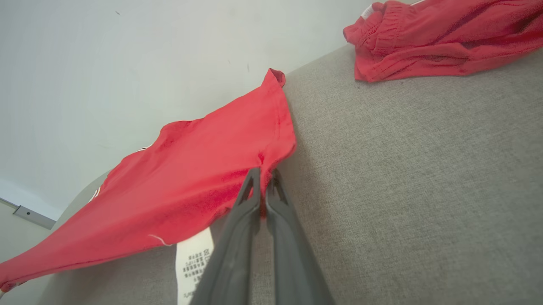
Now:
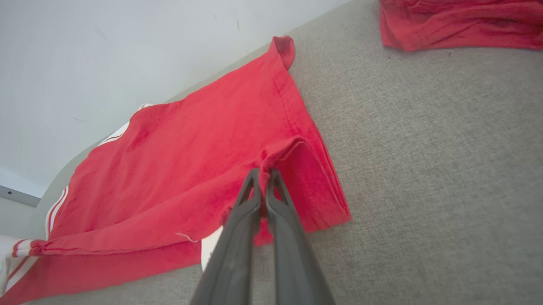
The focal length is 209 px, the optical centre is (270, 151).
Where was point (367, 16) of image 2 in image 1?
[346, 60]
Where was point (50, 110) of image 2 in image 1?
[83, 138]
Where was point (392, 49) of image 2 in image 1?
[361, 82]
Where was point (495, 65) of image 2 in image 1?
[433, 87]
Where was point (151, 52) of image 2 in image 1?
[176, 90]
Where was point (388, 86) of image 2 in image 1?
[356, 107]
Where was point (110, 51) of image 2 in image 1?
[143, 89]
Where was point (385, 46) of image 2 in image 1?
[356, 80]
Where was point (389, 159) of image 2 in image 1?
[352, 156]
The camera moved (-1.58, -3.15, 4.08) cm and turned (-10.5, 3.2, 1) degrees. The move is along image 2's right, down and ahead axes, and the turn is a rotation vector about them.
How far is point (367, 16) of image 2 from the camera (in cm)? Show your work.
In image 1: (346, 60)
Lens distortion: small
With the camera's turn undone = (346, 60) rotated by (10.5, -3.2, -1) degrees = (338, 11)
Disparity in x = 338 - 367 = -29 px
Pixels from centre = 338 - 270 = 68 px
Depth = (focal length · move right - pixels from centre · move ahead) / disparity = (209 · (-1.58) - 68 · 4.08) / (-29) = (-330.22 - 277.44) / (-29) = -607.66 / (-29) = 21.0 cm
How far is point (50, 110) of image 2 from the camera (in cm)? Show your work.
In image 1: (83, 138)
Lens distortion: too large to triangulate
Depth ≈ 55.9 cm
